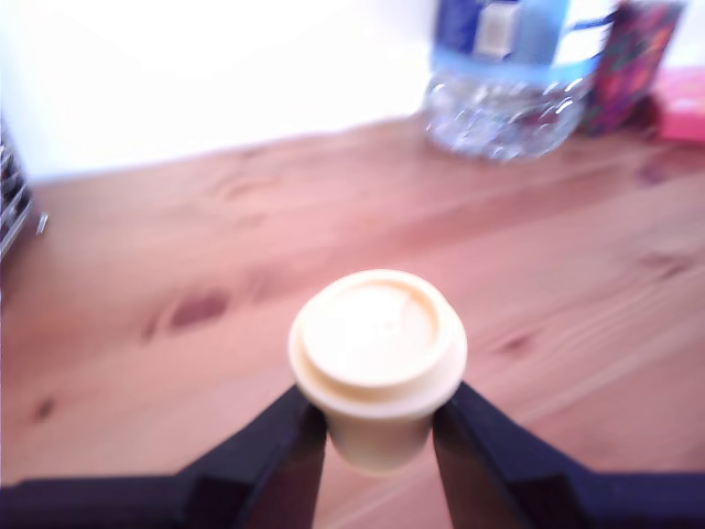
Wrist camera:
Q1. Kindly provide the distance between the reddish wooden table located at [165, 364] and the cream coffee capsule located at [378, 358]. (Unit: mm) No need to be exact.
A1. 210

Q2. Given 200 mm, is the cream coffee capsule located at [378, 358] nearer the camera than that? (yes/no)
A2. Yes

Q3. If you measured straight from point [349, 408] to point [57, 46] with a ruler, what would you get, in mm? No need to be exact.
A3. 404

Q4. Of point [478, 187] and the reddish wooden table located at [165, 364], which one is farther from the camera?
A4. point [478, 187]

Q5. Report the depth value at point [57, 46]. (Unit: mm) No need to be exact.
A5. 370

